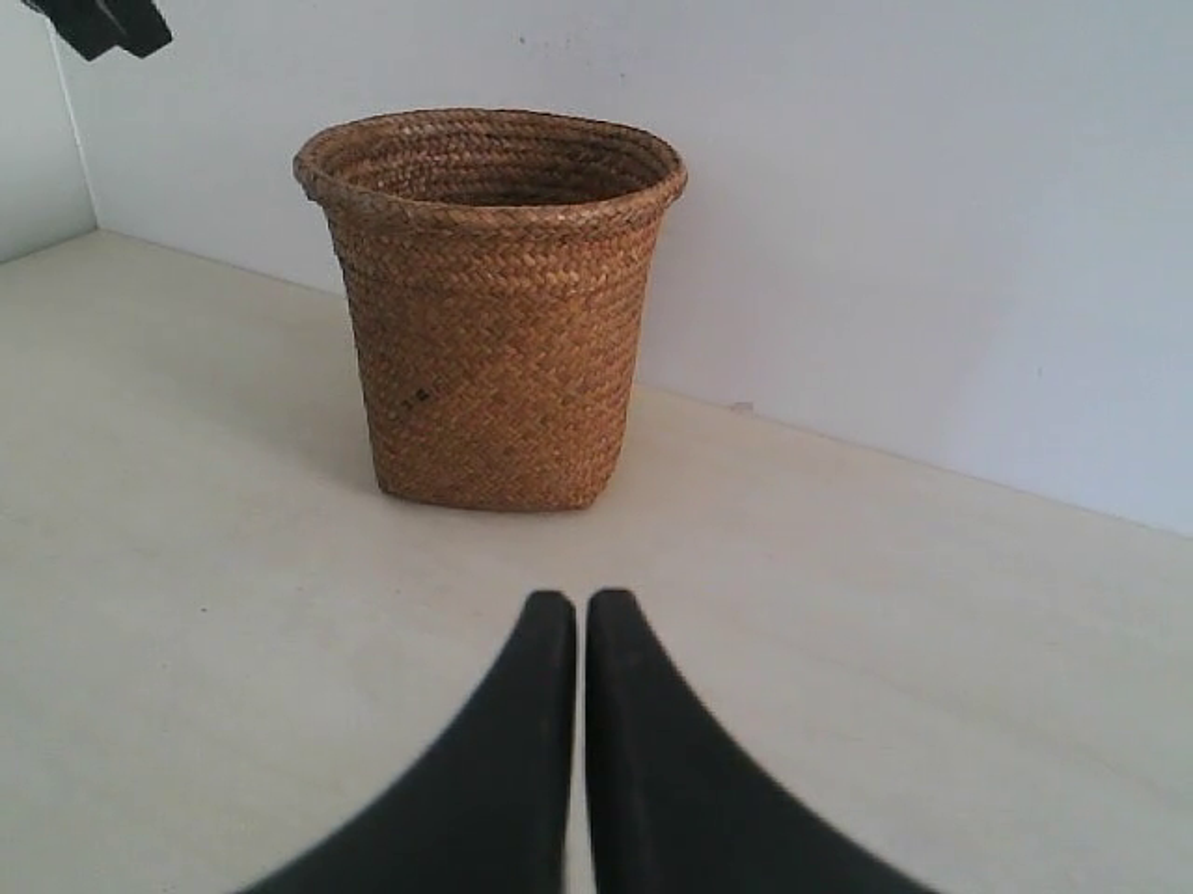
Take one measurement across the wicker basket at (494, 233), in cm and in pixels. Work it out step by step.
True size ≈ 30.9 cm
Edges: (490, 110), (490, 507)
Apparent size = 507 − 110 = 397 px
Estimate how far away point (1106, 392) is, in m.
0.640
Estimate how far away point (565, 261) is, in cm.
54.8
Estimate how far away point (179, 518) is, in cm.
64.9
